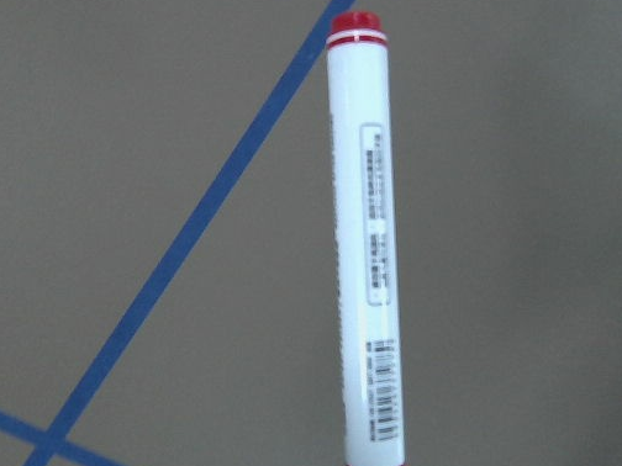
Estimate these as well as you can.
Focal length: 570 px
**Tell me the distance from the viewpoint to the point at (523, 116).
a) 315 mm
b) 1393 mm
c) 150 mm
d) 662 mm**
a

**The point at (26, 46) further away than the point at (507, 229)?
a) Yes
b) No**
b

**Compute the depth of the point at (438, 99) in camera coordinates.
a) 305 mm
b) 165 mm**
a

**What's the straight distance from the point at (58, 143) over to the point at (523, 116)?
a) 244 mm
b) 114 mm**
a

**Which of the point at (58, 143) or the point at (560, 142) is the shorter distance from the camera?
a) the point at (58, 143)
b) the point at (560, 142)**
a

